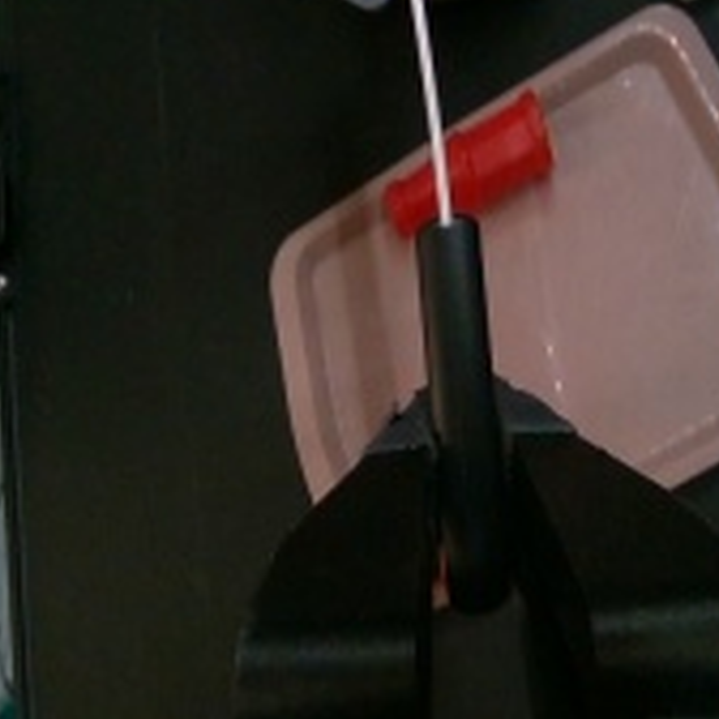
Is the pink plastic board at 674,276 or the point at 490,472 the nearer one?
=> point at 490,472
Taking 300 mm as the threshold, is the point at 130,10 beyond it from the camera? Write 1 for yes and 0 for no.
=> 1
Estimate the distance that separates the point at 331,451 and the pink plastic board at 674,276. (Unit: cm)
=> 16.6
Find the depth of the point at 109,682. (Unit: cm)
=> 34.7
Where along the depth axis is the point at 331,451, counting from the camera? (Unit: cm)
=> 31.5
